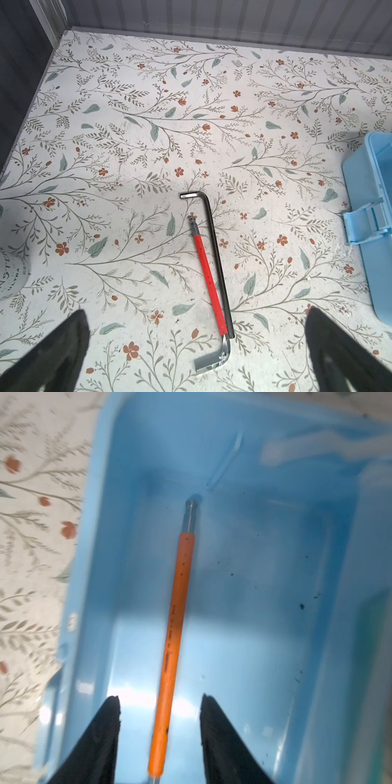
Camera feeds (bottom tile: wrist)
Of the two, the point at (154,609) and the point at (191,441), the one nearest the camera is the point at (191,441).
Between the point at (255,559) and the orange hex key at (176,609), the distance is 6.5 cm.
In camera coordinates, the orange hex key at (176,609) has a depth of 15.0 cm.
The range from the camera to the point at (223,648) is 16.3 cm.
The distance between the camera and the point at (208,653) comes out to 16.2 cm.
